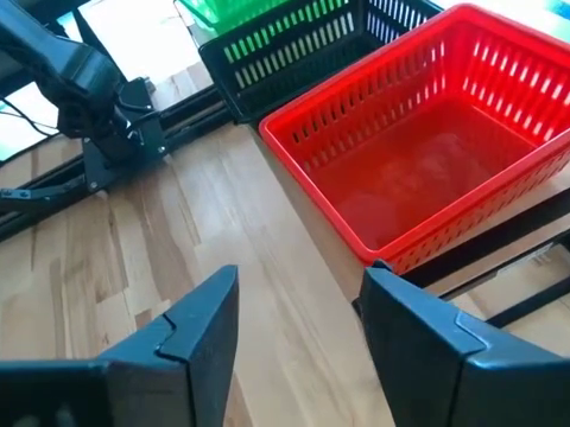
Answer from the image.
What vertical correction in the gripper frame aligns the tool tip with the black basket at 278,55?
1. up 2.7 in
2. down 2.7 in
1. up 2.7 in
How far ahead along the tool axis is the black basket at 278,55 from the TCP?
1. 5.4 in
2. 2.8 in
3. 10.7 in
3. 10.7 in
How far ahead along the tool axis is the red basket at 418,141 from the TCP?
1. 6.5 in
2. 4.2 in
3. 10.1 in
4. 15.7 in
1. 6.5 in
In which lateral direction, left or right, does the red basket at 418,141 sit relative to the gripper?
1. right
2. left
1. right
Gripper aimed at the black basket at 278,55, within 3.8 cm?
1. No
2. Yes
1. No
